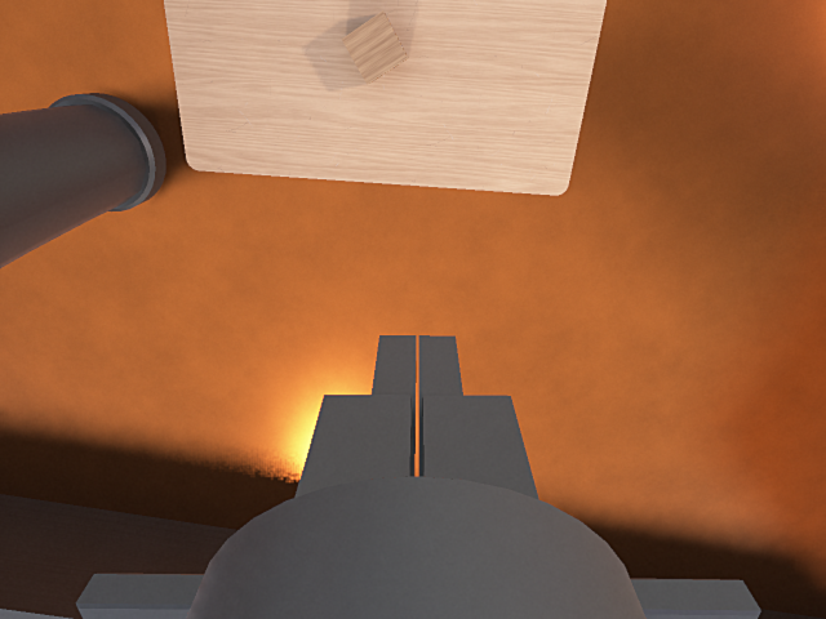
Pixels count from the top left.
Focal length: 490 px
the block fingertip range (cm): 27.6
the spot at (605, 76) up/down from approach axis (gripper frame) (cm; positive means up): +7.0
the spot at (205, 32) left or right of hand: left
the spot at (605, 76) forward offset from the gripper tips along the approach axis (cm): 27.7
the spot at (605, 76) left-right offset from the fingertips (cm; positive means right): +14.1
